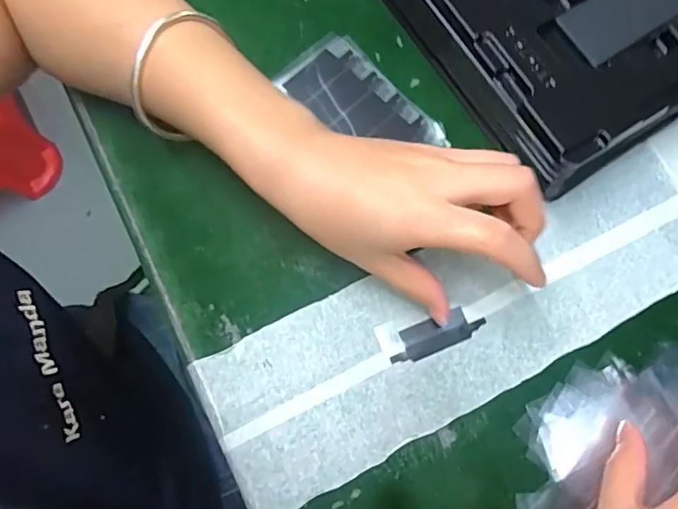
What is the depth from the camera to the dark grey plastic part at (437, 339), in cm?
29.7
